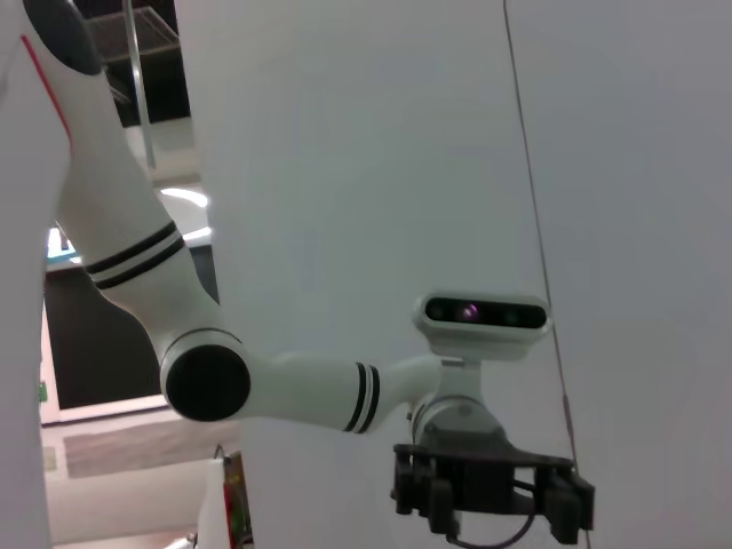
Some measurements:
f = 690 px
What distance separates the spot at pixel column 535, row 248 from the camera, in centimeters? approx. 78.2 cm
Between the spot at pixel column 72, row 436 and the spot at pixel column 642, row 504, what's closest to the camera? the spot at pixel column 642, row 504
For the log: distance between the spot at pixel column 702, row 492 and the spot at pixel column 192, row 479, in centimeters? approx. 258.4 cm
